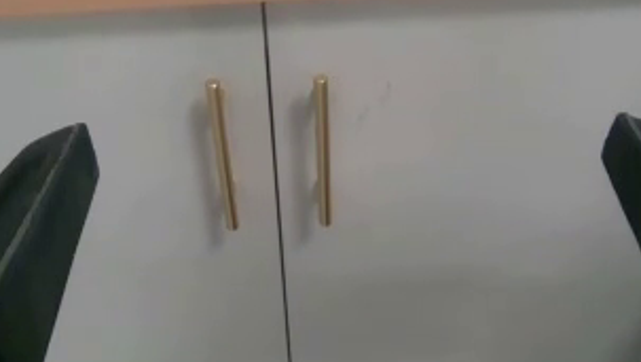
1. Looking at this photo, is the pale cabinet doors near (144, 246) or point (303, 348) farther from where the picture was taken?
point (303, 348)
2. Looking at this photo, is point (436, 1) or point (352, 145) farther from where the picture was taken?
point (352, 145)
3. Looking at this photo, is point (345, 339) or point (538, 183) farther from where the picture was taken?
point (345, 339)
4. What distance separates point (589, 183) from the camera? [inches] Digits only.
24.6
5. Find the distance between point (538, 183) and the pale cabinet doors near (144, 246). [inches] Digits only.
14.1
6. Give the depth of point (142, 308) relative to the camera. [inches] Digits only.
26.4
